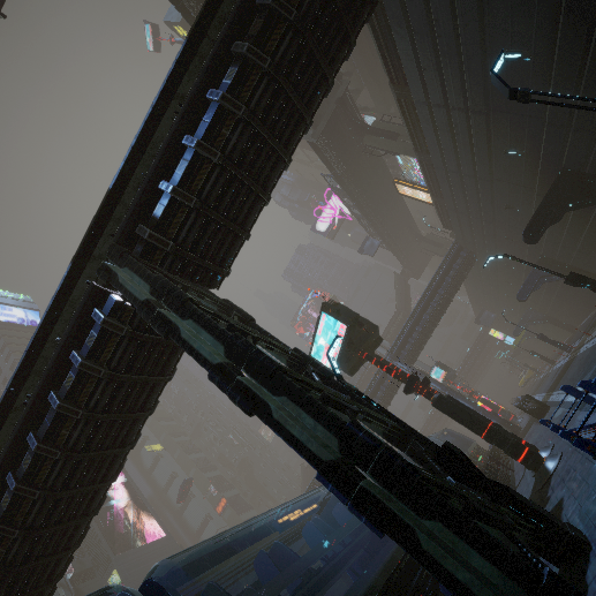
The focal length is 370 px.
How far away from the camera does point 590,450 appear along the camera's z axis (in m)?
3.85

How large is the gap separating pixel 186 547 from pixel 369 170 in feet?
250

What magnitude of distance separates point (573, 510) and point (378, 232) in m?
43.9

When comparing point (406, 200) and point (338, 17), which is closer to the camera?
point (338, 17)

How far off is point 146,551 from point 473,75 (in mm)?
58402

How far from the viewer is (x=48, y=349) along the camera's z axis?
10429mm

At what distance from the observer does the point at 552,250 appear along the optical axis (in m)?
26.0

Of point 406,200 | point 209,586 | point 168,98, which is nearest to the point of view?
point 209,586

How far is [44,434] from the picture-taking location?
32.7ft

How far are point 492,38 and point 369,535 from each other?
668 inches

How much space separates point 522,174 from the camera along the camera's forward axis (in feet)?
65.4

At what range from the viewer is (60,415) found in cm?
1007

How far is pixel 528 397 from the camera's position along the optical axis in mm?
21995

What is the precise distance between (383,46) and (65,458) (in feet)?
65.7

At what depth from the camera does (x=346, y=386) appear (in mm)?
8488

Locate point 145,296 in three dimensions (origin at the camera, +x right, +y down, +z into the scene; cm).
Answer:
(-384, -2, 916)

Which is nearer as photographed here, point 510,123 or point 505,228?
point 510,123

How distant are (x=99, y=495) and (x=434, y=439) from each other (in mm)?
21742

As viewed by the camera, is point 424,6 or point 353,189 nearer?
point 424,6

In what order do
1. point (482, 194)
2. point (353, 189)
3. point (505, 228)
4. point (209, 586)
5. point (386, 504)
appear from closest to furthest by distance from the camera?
1. point (386, 504)
2. point (209, 586)
3. point (482, 194)
4. point (505, 228)
5. point (353, 189)

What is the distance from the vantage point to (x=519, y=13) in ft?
39.3

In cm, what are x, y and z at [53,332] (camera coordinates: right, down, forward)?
(-697, 99, 1028)

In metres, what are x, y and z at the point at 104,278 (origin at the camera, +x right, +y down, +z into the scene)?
(-5.41, -0.54, 10.13)
